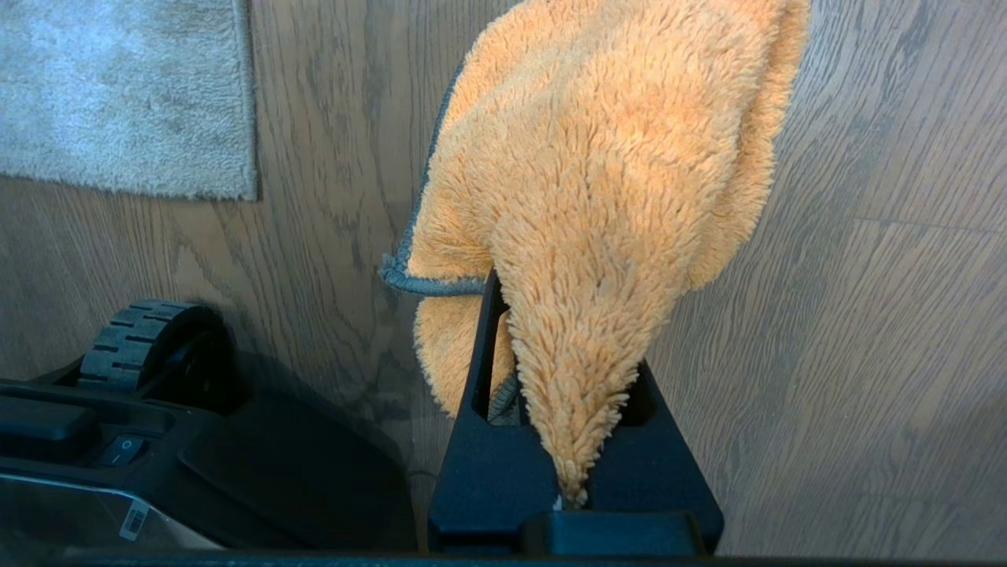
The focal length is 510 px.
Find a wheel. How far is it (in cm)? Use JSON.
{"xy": [155, 327], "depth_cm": 43.1}
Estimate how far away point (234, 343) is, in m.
0.537
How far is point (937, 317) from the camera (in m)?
0.484
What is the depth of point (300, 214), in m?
0.472
